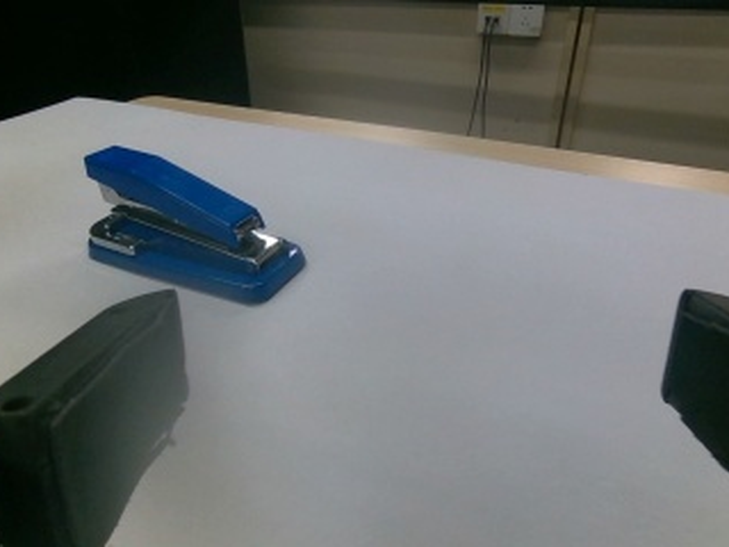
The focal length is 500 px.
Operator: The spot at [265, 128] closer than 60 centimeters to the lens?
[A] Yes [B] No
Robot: A
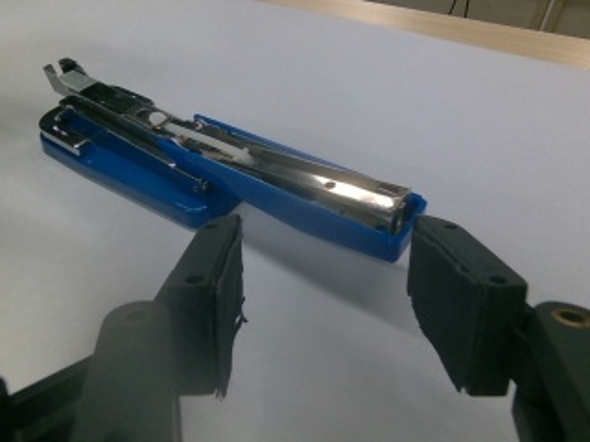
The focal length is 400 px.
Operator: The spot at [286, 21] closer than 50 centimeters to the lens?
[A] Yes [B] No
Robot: A
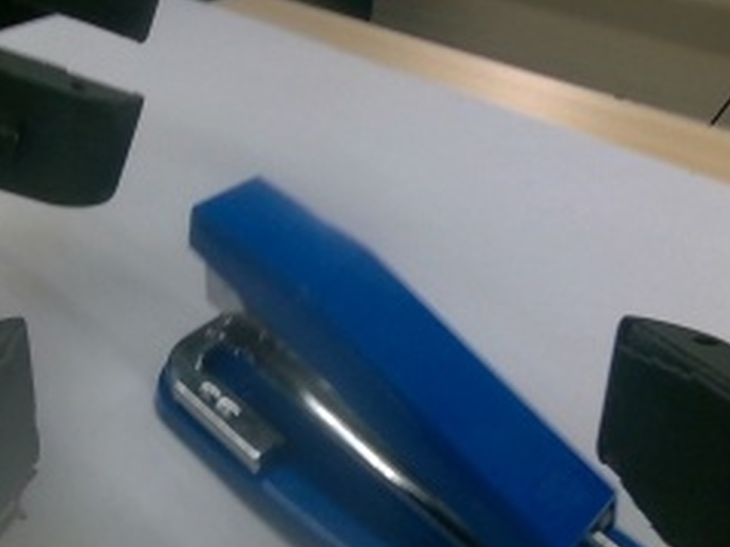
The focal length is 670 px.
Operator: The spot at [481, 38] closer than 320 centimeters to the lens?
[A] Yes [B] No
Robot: A
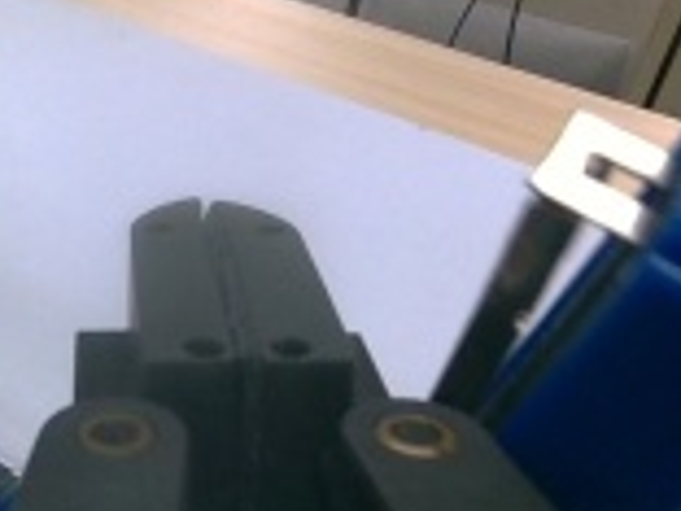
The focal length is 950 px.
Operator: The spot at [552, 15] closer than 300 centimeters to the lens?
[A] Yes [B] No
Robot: A
